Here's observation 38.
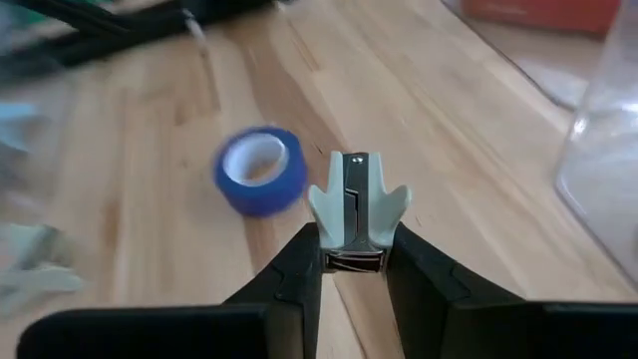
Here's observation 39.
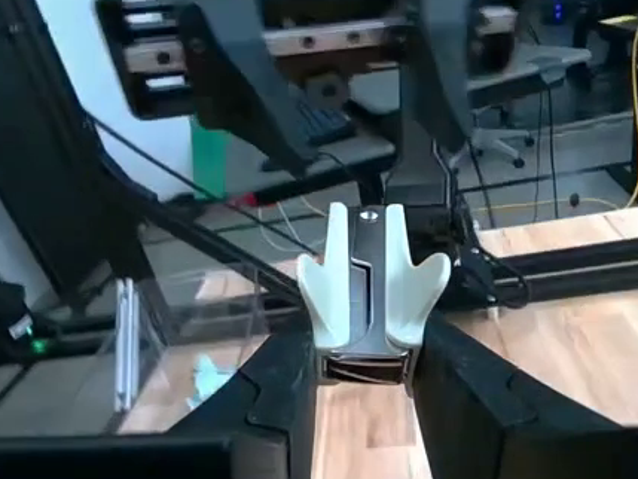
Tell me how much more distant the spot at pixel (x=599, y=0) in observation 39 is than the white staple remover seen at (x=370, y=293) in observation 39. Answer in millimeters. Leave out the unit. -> 2946
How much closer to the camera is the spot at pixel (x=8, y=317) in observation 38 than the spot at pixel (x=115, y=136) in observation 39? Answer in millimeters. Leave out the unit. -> 340
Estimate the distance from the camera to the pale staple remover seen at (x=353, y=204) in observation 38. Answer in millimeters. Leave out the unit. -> 114
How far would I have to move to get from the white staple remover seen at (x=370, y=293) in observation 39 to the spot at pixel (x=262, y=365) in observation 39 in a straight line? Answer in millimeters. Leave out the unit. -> 36
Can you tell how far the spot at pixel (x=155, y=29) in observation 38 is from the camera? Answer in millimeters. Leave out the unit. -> 392
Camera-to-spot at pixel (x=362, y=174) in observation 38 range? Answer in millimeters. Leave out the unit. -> 125
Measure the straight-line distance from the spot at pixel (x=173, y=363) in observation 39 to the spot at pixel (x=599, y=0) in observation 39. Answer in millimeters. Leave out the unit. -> 3563
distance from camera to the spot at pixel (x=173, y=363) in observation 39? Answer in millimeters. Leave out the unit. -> 597
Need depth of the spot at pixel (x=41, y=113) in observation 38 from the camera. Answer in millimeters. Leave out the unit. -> 343
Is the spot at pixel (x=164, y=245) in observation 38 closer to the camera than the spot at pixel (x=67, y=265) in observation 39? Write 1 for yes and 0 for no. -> 1
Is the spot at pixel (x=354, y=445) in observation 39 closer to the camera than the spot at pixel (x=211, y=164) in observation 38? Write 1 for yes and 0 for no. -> 0
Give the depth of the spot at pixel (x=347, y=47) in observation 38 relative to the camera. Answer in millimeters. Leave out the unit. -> 321
